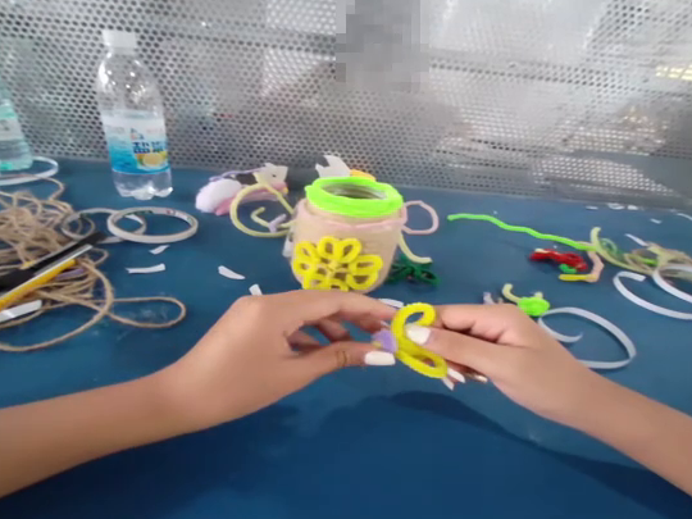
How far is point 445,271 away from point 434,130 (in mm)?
503

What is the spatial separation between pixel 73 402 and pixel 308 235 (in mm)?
199

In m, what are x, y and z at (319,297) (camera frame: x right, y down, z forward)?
(-0.014, 0.026, 0.215)

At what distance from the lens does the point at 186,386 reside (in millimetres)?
189

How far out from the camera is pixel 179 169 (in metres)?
0.65

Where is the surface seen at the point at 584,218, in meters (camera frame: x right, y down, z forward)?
(0.394, -0.090, 0.671)

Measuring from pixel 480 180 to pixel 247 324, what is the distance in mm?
652

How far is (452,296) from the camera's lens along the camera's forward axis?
39.3 cm

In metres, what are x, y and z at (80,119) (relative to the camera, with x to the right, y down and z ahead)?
(-0.403, -0.283, 0.601)

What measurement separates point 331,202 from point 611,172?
80.5 cm

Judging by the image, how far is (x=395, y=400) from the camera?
27.3cm

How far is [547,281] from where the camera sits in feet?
1.46

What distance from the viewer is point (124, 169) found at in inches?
18.94

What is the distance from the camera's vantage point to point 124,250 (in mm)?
398

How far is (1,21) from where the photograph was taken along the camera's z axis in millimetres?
564

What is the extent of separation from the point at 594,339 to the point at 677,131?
3.302 feet

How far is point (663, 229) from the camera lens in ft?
2.17
